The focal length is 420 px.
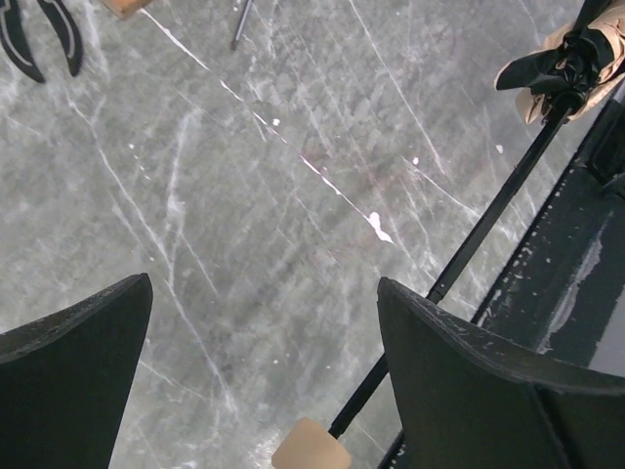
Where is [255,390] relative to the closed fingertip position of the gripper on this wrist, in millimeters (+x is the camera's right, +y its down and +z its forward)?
(-27, 102, 174)

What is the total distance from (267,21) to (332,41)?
2.68 inches

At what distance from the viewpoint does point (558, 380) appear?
0.216 ft

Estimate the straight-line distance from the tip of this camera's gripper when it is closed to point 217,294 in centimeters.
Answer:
19.3

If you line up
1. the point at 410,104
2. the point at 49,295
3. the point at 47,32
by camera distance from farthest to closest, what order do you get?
the point at 410,104, the point at 47,32, the point at 49,295

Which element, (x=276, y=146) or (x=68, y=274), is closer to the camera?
(x=68, y=274)

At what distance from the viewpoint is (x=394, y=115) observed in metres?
0.429

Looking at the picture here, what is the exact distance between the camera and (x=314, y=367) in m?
0.342

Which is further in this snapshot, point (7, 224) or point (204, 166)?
point (204, 166)

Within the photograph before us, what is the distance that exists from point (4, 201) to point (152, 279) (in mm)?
123

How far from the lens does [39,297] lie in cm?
28.7

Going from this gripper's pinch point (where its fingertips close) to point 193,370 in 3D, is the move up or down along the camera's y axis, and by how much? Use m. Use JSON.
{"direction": "down", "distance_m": 0.084}

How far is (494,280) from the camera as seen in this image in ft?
1.376

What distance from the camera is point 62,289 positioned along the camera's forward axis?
0.964 ft

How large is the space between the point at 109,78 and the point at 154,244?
0.149 metres

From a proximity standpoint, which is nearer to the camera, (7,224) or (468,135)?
(7,224)

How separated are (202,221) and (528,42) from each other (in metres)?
0.447

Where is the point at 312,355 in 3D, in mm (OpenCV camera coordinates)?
(0, 98, 343)

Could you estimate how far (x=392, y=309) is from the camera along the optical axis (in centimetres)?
13.2

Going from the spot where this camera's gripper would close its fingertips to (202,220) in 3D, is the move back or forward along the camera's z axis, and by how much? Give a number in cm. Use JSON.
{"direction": "forward", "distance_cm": 19.2}

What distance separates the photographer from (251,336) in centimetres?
33.1

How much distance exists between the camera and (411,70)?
1.478ft

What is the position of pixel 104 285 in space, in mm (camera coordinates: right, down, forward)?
(-156, 38, 304)

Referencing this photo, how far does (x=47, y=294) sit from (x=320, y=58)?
1.054ft

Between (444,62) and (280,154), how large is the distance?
22.6cm

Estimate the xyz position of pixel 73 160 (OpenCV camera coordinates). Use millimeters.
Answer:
(-188, -58, 318)

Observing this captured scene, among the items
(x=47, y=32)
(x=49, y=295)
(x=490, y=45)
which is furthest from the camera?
(x=490, y=45)
